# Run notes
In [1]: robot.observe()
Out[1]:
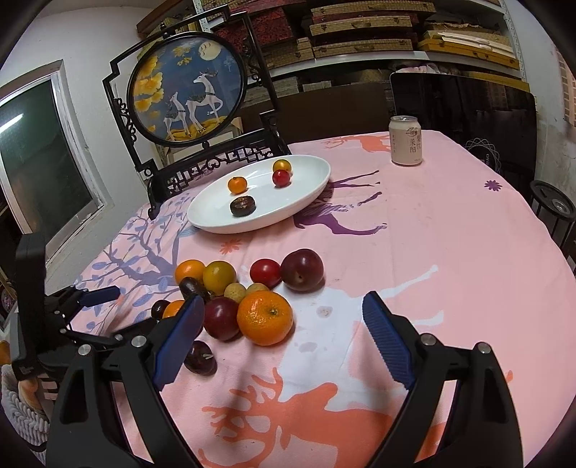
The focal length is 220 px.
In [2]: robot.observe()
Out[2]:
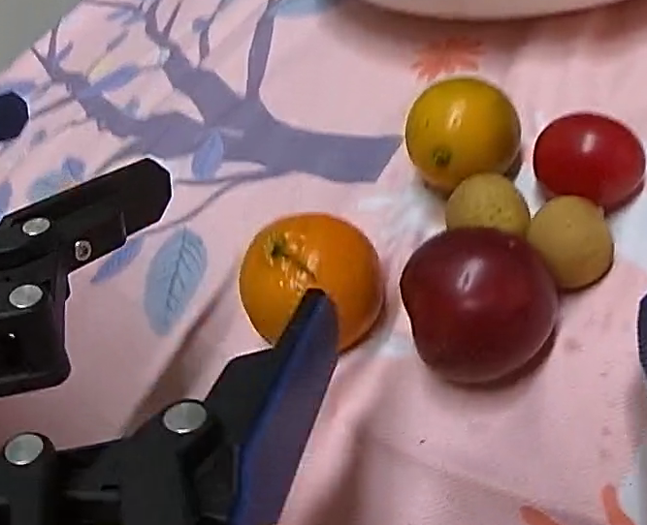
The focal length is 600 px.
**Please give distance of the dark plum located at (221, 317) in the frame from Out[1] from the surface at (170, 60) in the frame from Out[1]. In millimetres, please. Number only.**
564

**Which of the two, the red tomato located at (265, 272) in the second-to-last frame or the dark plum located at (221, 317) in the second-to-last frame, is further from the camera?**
red tomato

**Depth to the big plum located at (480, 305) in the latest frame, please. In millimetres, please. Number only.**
131

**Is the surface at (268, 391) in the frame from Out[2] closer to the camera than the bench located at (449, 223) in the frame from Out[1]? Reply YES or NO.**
YES

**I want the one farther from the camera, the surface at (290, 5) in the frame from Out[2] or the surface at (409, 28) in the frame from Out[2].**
surface at (290, 5) in the frame from Out[2]

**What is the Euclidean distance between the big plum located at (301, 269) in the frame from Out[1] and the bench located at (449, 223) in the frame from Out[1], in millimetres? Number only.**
191

